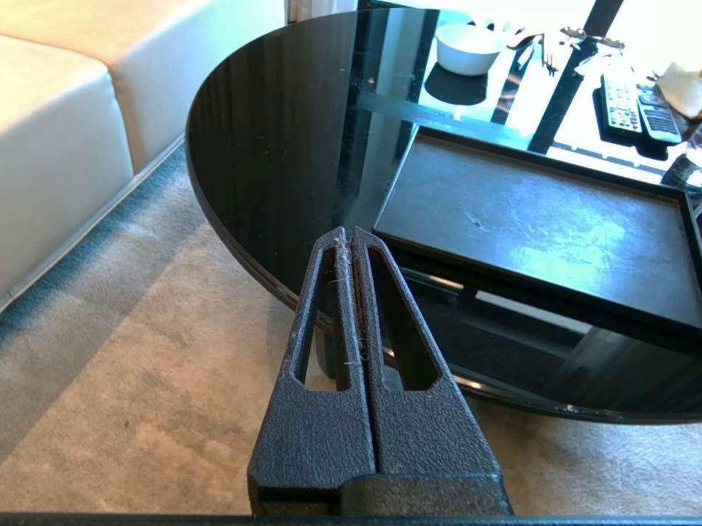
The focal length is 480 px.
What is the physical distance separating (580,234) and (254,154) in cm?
40.9

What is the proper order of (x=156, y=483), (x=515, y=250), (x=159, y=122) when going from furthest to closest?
(x=159, y=122) > (x=156, y=483) > (x=515, y=250)

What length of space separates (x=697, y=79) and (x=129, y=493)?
1.124m

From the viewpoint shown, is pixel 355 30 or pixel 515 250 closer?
pixel 515 250

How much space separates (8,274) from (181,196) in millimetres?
519

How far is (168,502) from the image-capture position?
0.706 meters

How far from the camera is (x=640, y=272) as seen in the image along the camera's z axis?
21.49 inches

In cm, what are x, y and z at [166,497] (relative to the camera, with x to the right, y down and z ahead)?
(-28.8, 36.6, 71.0)

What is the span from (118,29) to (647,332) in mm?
1022

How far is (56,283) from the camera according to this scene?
0.981m

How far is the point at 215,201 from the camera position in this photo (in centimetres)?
54.0

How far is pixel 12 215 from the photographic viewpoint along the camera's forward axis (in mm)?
725

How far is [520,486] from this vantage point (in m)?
0.813

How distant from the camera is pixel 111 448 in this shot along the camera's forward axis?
753 millimetres

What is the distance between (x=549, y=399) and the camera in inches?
16.74

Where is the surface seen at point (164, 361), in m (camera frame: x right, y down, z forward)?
(-0.359, 0.190, 0.880)

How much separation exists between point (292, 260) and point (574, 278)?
29.9 cm

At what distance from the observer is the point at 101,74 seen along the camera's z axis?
84.1 cm

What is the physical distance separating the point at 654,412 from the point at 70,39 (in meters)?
1.077

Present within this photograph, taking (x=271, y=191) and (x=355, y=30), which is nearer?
(x=271, y=191)

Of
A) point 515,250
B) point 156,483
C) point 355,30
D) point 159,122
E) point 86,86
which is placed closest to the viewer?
point 515,250

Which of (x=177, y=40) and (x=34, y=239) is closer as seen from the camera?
(x=34, y=239)

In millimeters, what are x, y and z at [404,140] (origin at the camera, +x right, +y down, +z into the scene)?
(73, -175, 695)
